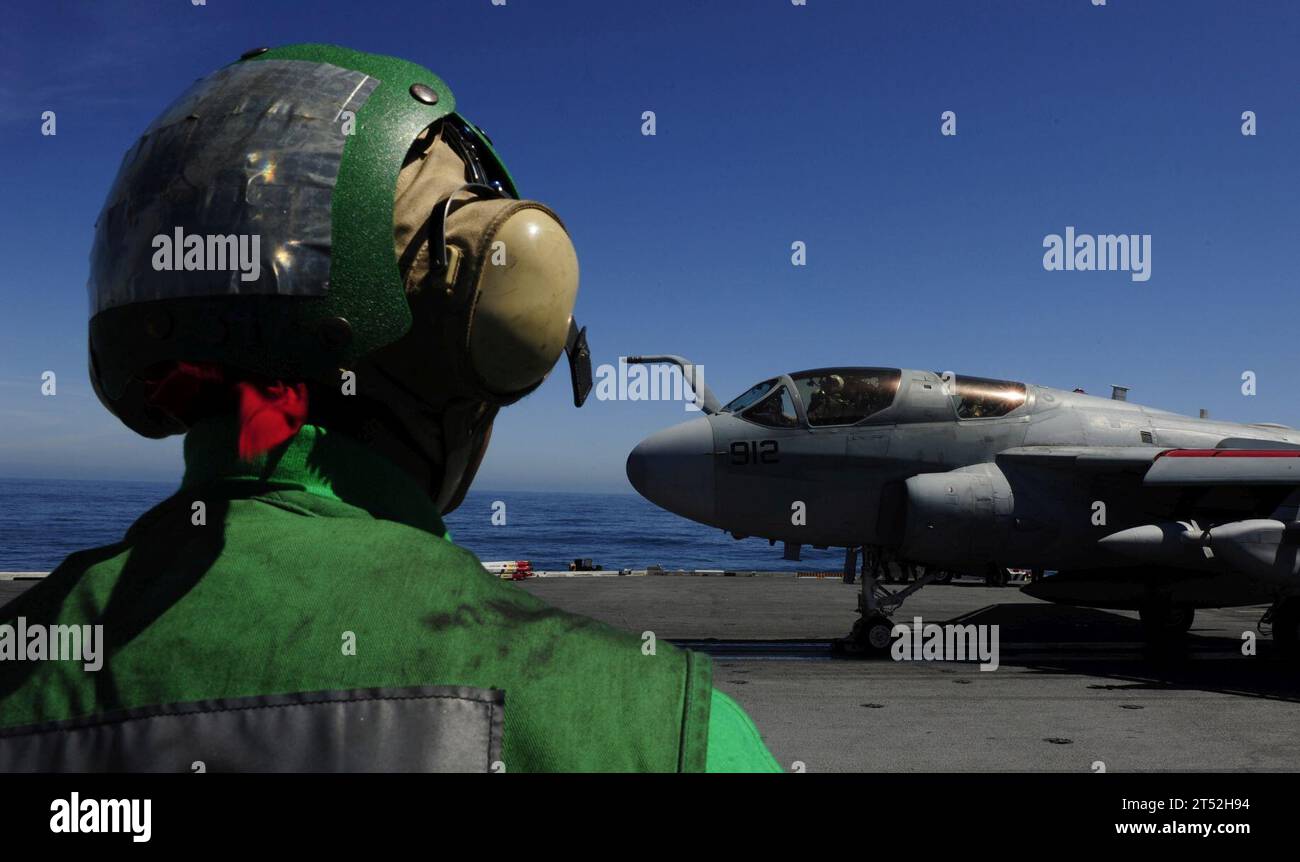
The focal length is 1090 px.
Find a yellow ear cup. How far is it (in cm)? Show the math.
Position in the image: (523, 302)
Endpoints: (505, 394), (541, 209)
Apparent span = √((541 - 505)² + (394 - 209)²) = 188 px
True span ≈ 11.1 cm
Distance from the camera = focal length · true span / apparent span = 1090 · 11.1 / 188 = 64.4 cm
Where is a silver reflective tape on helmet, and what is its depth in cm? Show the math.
Position in the image: (229, 187)
Endpoints: (91, 312), (362, 73)
Apparent span = √((362 - 91)² + (312 - 73)²) = 361 px
True span ≈ 20.8 cm
Distance from the camera = focal length · true span / apparent span = 1090 · 20.8 / 361 = 62.8 cm
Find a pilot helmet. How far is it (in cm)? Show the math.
Position in the image: (330, 259)
Endpoints: (108, 200), (584, 333)
Apparent span = √((584 - 108)² + (333 - 200)²) = 494 px
True span ≈ 28.9 cm
Distance from the camera = focal length · true span / apparent span = 1090 · 28.9 / 494 = 63.8 cm
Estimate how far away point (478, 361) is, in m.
0.643
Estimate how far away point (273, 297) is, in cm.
61.8
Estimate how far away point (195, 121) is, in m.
0.636
